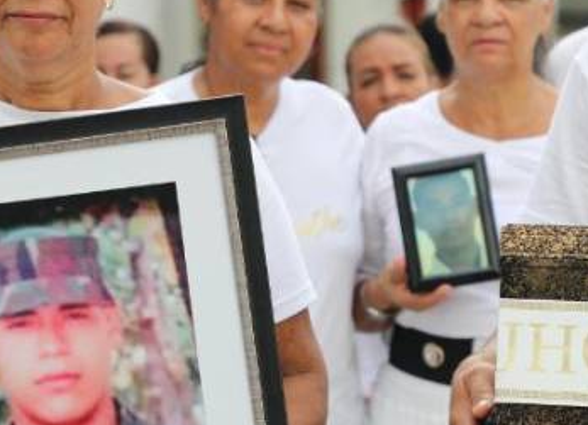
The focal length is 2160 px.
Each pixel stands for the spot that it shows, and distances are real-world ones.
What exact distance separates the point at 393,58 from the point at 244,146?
159 inches

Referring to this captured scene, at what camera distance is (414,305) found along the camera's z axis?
4947mm

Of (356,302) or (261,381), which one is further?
(356,302)

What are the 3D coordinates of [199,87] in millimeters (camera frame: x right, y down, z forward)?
(-238, -315, 5446)

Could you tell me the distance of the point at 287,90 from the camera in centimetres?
541

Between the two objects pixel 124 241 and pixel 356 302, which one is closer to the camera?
pixel 124 241

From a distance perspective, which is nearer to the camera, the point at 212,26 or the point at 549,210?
the point at 549,210

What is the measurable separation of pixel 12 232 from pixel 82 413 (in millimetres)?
263

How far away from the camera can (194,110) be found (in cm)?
294

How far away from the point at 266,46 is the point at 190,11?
27.8 feet

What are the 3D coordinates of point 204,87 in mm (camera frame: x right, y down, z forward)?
(-225, -315, 5441)

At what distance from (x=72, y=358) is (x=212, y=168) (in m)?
0.32

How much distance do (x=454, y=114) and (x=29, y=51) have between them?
2346mm

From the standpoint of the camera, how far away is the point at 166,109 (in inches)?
115

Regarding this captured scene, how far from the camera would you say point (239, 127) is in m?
2.94

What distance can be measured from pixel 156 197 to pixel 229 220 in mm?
104

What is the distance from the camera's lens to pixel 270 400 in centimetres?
292

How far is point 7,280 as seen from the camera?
2.96m

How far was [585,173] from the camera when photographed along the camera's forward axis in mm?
3376

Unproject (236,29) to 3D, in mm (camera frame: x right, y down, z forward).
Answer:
(-141, -449, 5305)

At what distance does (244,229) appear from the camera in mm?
2939
